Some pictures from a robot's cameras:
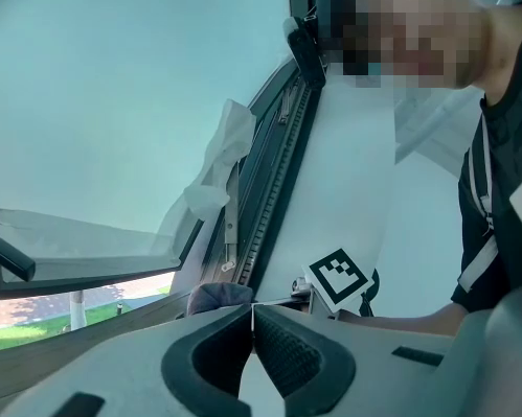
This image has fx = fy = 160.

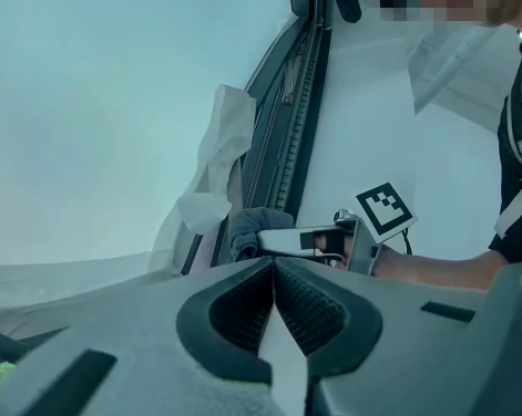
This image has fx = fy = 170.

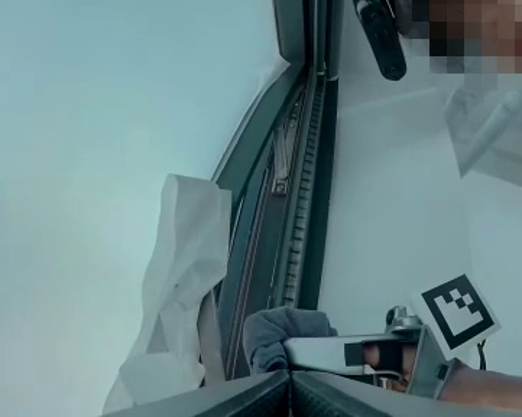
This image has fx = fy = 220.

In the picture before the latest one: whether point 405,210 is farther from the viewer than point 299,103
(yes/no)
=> no
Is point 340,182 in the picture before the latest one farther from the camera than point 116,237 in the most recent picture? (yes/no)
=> yes
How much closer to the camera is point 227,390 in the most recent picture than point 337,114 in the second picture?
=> 27.0 cm
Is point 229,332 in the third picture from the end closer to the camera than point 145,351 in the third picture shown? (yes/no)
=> yes
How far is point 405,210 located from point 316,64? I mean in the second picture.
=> ~41.1 cm
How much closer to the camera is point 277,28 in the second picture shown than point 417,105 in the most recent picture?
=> 14.3 cm
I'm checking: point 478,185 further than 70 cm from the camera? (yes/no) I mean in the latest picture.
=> no
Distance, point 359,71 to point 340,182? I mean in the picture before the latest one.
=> ~32.8 cm
